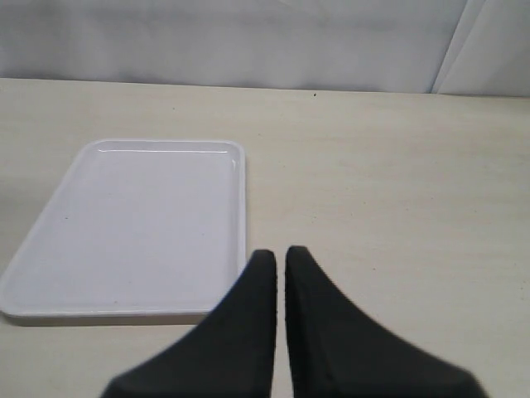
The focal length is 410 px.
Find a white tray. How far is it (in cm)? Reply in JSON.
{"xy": [138, 234], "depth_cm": 38.5}
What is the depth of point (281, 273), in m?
0.120
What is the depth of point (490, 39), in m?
0.627
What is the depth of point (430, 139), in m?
0.563
